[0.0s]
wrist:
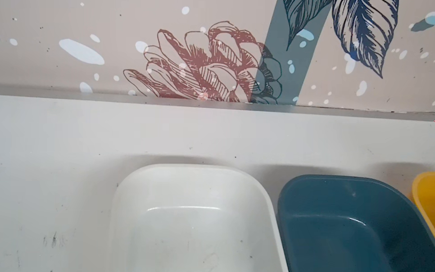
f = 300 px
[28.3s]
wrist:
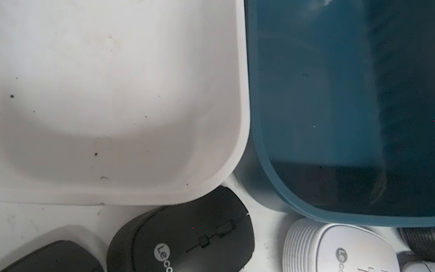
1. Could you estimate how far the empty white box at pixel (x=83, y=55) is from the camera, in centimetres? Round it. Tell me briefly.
22 cm from the camera.
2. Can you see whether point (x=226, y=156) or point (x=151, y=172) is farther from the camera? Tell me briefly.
Farther: point (x=151, y=172)
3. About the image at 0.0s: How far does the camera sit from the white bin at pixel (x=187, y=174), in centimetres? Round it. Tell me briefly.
Estimated at 34 cm.
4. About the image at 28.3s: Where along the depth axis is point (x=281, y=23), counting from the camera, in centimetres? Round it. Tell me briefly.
Close to 28 cm.
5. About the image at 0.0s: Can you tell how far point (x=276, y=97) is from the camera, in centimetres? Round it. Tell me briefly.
56 cm, roughly.
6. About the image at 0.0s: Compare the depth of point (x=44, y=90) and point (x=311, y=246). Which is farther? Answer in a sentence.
Point (x=44, y=90) sits farther back.
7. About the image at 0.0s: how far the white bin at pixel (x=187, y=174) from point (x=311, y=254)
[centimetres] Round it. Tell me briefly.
Roughly 17 cm.
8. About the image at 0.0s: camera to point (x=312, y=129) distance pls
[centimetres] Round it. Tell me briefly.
Roughly 51 cm.
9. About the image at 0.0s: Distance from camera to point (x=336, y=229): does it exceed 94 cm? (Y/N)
N
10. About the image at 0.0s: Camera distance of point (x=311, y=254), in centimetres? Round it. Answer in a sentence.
Point (x=311, y=254) sits about 36 cm away.
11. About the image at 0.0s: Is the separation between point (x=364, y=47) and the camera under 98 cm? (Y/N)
Y
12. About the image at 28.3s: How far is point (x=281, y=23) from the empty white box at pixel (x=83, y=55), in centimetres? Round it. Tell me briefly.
Best guess: 17 cm.
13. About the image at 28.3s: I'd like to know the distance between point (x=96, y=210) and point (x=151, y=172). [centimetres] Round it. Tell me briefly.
Looks like 4 cm.
